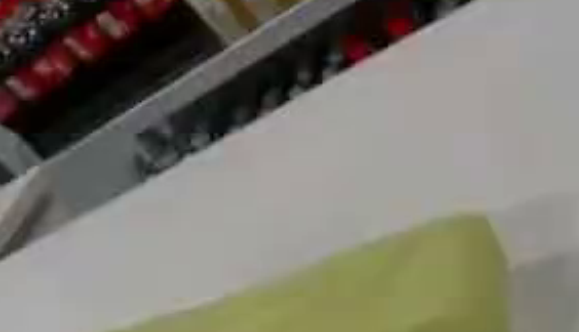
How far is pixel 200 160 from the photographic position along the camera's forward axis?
1.904ft

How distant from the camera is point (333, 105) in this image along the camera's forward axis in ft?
1.607

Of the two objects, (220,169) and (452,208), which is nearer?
(452,208)

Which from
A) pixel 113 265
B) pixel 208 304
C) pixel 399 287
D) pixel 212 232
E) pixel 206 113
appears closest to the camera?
pixel 399 287

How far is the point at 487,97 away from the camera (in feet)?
1.196

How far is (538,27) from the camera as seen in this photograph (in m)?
0.384

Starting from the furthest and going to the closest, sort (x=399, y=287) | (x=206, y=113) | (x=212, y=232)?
1. (x=206, y=113)
2. (x=212, y=232)
3. (x=399, y=287)

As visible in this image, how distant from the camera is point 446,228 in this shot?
0.967 feet

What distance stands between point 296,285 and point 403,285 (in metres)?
0.075

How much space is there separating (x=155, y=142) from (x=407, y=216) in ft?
3.948

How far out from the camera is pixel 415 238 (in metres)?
0.302

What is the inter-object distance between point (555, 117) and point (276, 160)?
21.9 centimetres

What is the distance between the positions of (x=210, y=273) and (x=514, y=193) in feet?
0.672

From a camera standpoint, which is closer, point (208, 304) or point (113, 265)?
point (208, 304)

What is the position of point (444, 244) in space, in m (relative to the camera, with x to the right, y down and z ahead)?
(0.066, 0.034, 0.285)

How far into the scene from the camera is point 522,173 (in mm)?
298

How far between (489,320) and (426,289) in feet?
0.121

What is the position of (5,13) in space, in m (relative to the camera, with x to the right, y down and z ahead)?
(-0.432, -0.234, 1.195)

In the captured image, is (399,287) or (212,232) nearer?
(399,287)

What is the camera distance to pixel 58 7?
1.143 metres

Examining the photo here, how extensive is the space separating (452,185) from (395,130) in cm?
8.9

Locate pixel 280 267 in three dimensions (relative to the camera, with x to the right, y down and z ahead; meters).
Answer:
(-0.004, 0.055, 0.374)

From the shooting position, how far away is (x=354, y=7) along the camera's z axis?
3.928 ft
